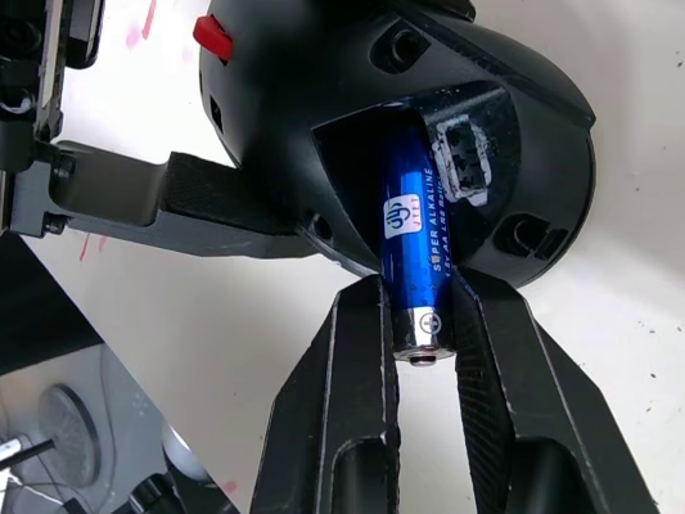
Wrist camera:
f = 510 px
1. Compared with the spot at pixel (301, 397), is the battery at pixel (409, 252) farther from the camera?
yes
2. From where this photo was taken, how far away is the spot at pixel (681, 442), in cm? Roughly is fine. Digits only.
10
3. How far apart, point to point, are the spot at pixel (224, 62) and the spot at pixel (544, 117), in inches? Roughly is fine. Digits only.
3
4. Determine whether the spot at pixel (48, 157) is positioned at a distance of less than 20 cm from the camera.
yes
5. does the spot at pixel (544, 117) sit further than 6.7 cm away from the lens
yes
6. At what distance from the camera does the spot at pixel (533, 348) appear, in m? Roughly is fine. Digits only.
0.07
